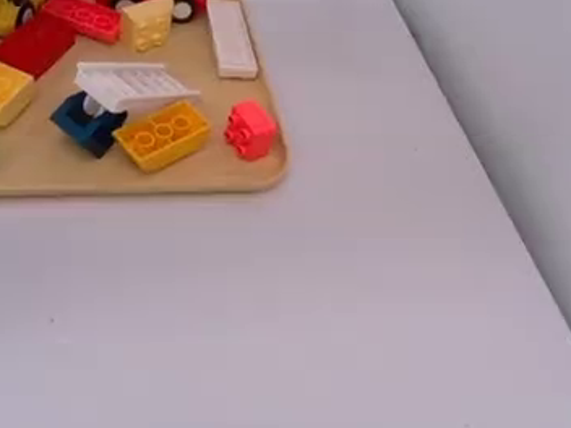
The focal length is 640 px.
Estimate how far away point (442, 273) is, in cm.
46.0
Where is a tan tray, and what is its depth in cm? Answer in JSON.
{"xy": [39, 162], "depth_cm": 43.3}
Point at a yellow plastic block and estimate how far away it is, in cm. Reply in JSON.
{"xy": [169, 135], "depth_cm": 45.4}
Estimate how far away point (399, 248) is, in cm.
46.5
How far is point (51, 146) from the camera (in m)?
0.445
